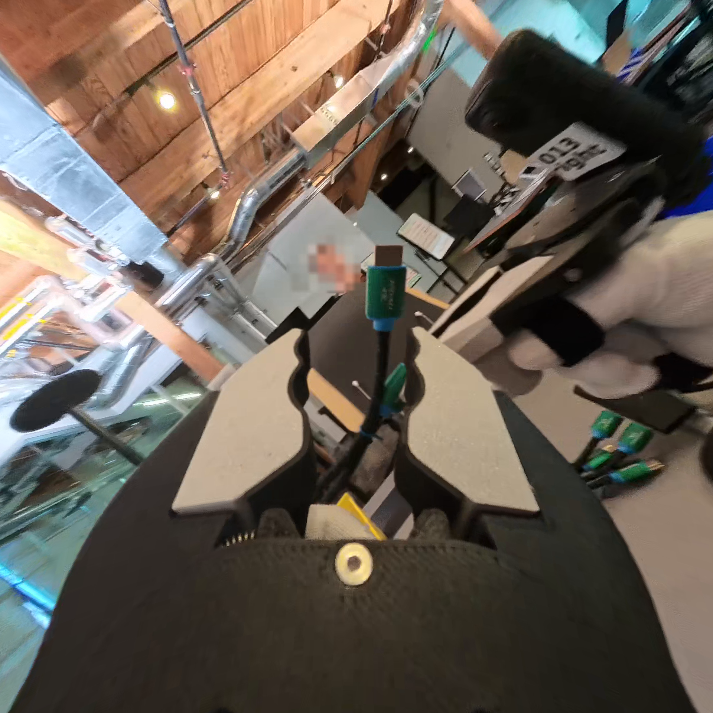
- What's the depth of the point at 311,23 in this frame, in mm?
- about 3129 mm
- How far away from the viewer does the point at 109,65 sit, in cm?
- about 206.0 cm
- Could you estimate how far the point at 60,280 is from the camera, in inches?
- about 96.1 in
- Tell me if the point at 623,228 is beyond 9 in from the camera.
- no
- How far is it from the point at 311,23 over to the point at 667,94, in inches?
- about 140.7 in
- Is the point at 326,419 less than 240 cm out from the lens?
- no
